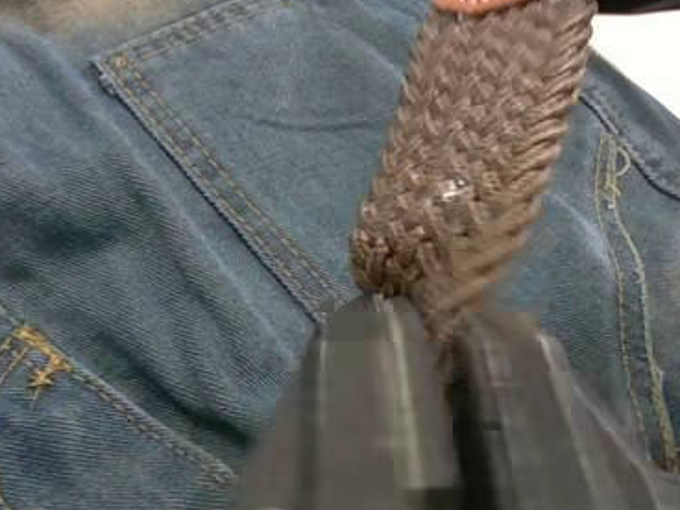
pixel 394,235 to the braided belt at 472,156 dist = 17 mm
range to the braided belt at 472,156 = 99 mm
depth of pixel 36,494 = 165 mm
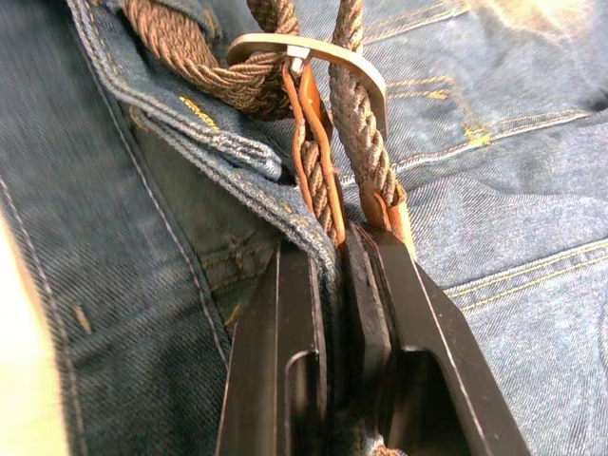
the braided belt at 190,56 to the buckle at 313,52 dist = 37 mm
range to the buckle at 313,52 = 90 mm
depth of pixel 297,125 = 89 mm
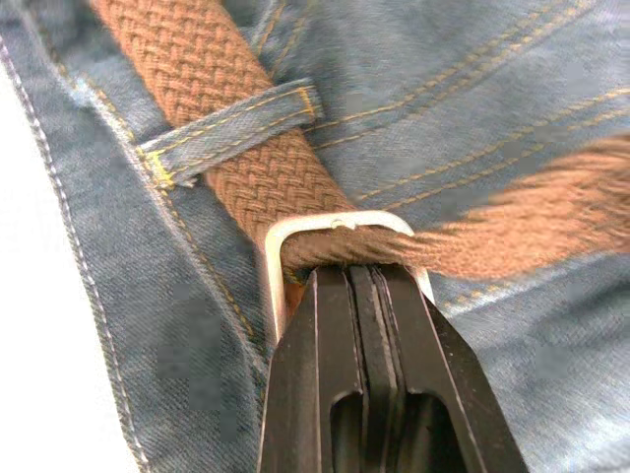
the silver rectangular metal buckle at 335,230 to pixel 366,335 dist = 31 mm
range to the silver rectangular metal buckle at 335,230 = 89 mm
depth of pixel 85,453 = 100 mm
